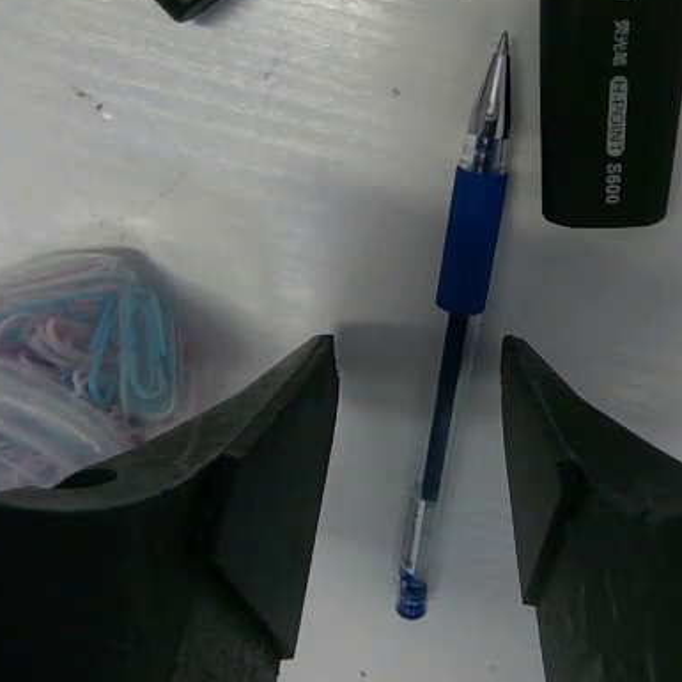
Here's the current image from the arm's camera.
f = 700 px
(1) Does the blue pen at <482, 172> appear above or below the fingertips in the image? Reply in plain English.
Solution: The blue pen at <482, 172> appears above the fingertips in the image.
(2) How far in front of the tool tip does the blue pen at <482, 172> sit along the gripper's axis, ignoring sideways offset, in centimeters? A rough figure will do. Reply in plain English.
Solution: Looking down the gripper's axis, the fingertips are behind the blue pen at <482, 172> by 2 centimeters.
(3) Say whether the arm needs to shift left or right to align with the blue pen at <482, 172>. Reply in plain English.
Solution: The blue pen at <482, 172> lies to the gripper's right.
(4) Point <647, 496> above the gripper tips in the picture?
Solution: No.
